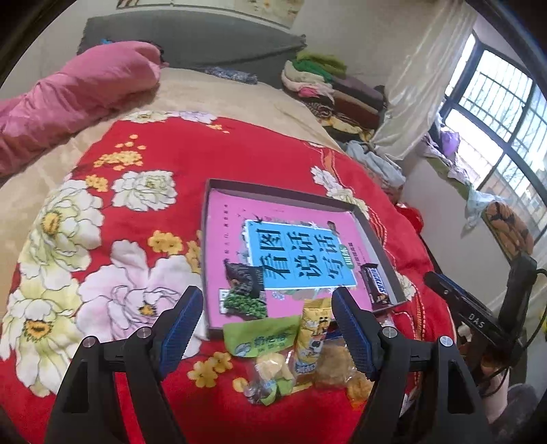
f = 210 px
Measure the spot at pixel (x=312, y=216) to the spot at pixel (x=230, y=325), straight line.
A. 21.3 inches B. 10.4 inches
B.
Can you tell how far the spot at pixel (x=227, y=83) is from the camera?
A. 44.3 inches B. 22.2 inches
A.
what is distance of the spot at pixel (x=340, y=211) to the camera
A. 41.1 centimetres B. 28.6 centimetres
A.
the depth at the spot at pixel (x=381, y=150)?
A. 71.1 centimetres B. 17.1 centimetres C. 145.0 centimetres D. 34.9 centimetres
C.
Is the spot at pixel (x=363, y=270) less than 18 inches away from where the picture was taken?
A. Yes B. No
A.
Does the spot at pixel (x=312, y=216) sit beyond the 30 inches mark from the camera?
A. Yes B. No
B.
